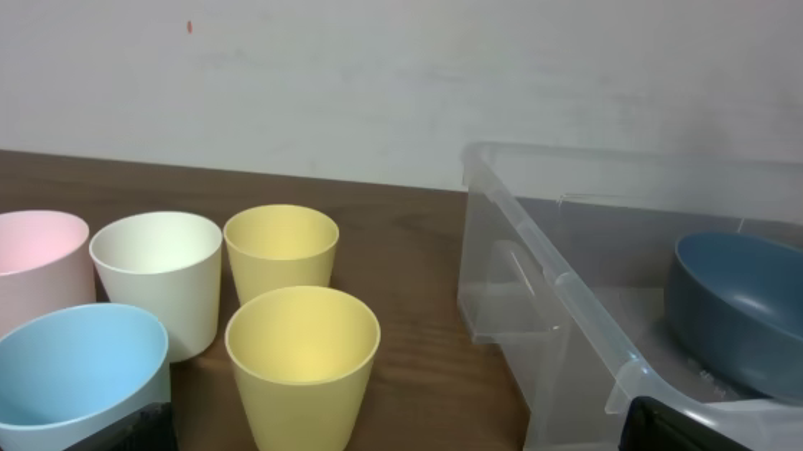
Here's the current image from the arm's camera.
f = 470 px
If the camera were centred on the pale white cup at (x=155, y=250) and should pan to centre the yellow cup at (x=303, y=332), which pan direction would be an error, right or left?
left
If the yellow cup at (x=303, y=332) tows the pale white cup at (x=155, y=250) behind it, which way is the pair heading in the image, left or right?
right
